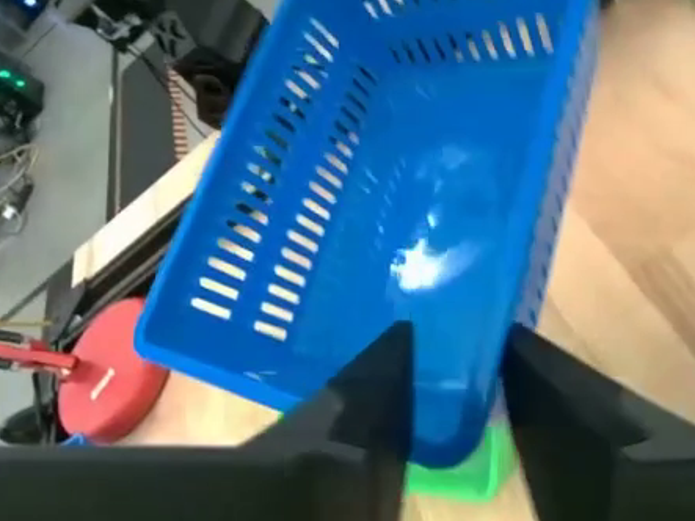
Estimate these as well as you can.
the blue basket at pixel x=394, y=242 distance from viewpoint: 18.6 centimetres
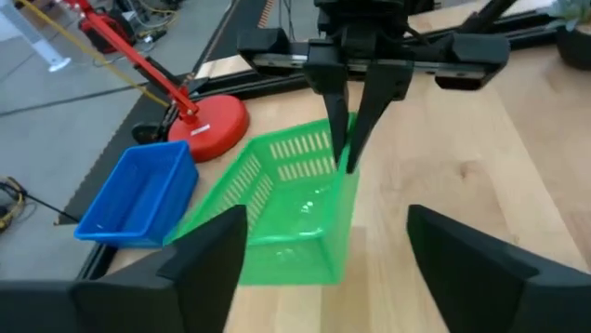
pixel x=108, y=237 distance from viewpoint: 36.3 centimetres
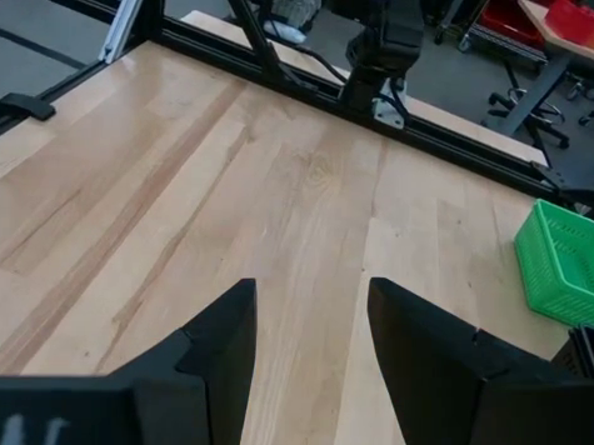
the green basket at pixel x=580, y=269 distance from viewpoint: 56.3 centimetres
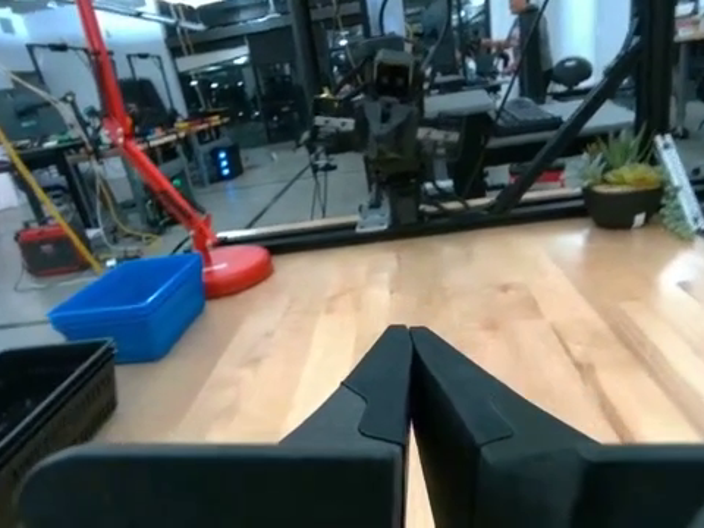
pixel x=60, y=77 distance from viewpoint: 411.9 centimetres
